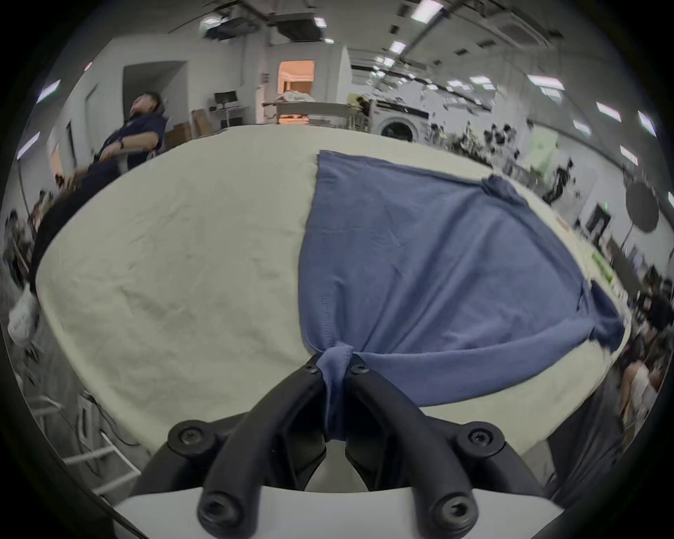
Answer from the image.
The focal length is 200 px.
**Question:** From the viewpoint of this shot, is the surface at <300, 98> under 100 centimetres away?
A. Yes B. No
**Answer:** B. No

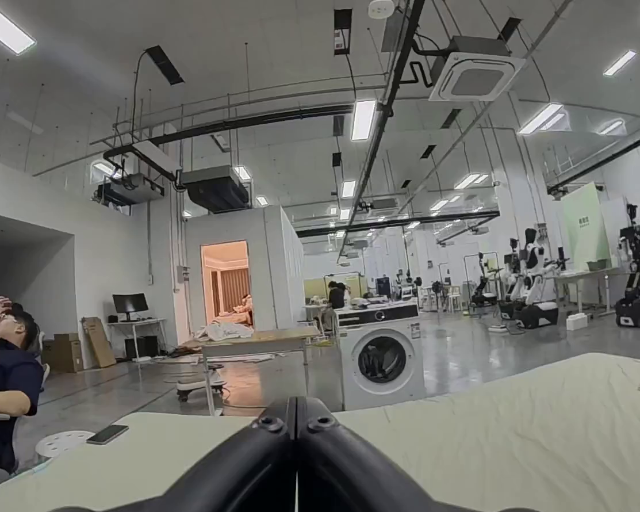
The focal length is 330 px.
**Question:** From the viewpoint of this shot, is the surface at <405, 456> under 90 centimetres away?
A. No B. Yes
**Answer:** B. Yes

